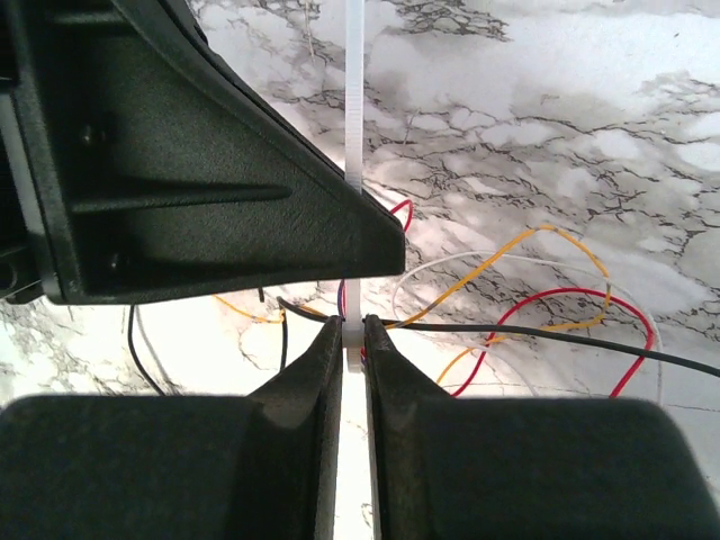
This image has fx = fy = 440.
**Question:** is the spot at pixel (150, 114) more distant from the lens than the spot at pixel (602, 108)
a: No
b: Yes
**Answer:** a

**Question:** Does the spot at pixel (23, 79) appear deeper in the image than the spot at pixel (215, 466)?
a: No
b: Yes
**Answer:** b

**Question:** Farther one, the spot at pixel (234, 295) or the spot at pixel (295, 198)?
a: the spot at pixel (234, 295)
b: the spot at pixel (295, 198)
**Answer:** a

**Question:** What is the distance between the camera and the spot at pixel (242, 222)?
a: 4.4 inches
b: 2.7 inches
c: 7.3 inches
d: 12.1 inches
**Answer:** a

